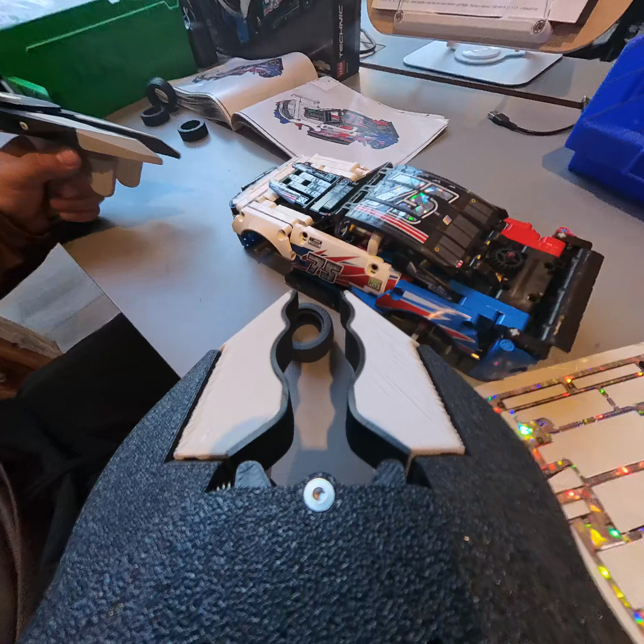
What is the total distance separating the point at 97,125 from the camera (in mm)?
274

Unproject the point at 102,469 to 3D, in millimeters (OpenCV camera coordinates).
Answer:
(-227, 153, 279)

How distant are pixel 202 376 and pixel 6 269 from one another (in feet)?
1.263

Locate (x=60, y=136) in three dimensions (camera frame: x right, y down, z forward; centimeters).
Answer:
(-22.6, -16.1, 23.4)

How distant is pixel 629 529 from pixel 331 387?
17.5 centimetres

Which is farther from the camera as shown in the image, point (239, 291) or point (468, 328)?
point (239, 291)

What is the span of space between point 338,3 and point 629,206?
1.553ft

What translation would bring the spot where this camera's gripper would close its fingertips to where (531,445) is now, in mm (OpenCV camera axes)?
(128, 90, 13)

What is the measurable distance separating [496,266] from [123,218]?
398mm

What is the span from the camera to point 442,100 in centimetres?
41.4

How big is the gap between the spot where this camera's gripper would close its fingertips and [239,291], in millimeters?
129

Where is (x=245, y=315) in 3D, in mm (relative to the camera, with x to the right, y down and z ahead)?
(-68, -6, 239)

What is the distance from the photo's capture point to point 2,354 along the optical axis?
81.5 cm

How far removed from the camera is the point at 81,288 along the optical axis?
1209 millimetres

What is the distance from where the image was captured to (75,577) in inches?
1.74

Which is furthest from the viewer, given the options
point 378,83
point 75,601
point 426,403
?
point 378,83

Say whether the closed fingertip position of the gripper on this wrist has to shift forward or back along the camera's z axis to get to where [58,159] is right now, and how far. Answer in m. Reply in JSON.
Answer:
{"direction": "forward", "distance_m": 0.095}

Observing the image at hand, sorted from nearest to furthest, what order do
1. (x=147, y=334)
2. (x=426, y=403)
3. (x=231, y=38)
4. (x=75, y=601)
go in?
(x=75, y=601), (x=426, y=403), (x=147, y=334), (x=231, y=38)

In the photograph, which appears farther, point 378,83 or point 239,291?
point 378,83

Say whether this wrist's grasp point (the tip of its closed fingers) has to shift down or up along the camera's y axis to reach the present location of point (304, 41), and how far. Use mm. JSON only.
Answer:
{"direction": "up", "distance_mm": 470}

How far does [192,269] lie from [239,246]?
53mm

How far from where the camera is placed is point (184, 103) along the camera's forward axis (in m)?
0.470

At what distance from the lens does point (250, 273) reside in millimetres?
265

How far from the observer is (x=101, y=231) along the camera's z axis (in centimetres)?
32.1

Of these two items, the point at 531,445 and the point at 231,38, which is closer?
the point at 531,445

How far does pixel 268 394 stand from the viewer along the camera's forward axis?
7.8 centimetres

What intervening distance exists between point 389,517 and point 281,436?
0.032 meters
